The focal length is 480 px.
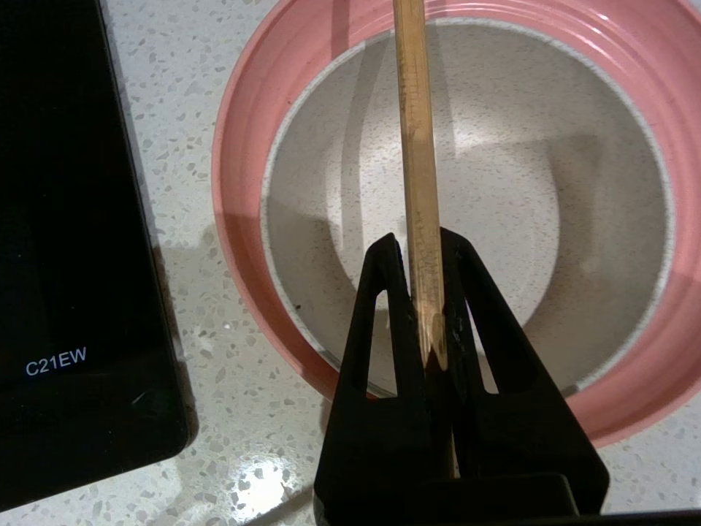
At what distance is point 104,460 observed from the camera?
0.559 feet

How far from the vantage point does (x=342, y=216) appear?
185mm

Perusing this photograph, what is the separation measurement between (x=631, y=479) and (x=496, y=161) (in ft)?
0.411

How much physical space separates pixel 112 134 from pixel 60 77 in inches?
1.34

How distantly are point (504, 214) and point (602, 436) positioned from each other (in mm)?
84

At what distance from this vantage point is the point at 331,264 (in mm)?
178

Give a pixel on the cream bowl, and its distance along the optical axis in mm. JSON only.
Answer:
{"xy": [507, 183], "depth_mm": 181}

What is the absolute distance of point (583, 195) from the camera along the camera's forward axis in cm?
16.6

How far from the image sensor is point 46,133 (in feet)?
0.653

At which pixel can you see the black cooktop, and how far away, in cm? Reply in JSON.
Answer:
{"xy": [33, 220], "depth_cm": 19.1}

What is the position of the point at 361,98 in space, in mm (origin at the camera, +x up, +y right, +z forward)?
(58, 3, 169)

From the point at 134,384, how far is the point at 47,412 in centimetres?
3.1

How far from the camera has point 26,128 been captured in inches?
7.87

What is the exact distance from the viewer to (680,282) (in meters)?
0.163

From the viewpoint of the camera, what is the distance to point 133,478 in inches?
6.83

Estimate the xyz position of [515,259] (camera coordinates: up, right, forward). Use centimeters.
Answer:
(0.1, 6.2, 17.6)
